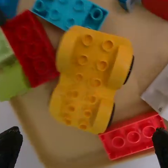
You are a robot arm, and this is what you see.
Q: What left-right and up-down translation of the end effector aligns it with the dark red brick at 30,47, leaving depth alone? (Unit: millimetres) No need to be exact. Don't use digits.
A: left fifty-three millimetres / up forty-eight millimetres
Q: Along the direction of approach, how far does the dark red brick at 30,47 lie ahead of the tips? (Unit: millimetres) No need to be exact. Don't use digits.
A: sixty-one millimetres
